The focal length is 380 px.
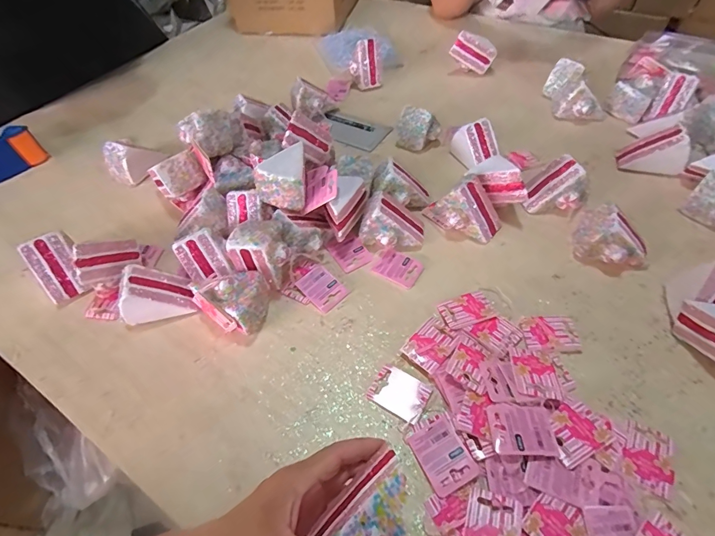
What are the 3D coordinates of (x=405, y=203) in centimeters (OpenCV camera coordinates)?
(7.1, -9.7, 57.2)

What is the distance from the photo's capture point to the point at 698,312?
41.9 cm

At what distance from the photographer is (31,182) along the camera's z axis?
2.364 feet

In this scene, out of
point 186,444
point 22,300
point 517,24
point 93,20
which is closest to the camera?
point 186,444

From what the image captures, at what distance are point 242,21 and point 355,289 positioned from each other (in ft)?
3.067

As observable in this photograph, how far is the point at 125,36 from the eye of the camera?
1054mm

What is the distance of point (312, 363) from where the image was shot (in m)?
0.456

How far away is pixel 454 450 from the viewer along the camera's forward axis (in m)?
0.377

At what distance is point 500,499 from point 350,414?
162mm

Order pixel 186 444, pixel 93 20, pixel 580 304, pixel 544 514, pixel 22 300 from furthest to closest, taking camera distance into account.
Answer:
1. pixel 93 20
2. pixel 22 300
3. pixel 580 304
4. pixel 186 444
5. pixel 544 514

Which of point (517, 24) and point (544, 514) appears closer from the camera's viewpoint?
point (544, 514)

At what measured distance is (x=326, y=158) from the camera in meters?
0.611

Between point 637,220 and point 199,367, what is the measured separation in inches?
25.23

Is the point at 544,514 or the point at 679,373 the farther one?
the point at 679,373

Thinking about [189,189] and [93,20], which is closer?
[189,189]

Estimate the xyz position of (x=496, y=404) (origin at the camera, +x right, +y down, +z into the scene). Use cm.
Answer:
(14.1, 13.9, 39.0)

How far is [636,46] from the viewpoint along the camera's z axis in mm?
866

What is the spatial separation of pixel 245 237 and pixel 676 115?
72.7 cm

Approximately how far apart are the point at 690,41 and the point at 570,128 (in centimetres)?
56.1

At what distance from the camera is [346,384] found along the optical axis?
43.5cm

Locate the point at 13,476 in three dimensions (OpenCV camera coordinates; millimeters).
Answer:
(-770, 466, 861)

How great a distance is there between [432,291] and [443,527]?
258mm

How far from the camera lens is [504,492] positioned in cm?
35.6
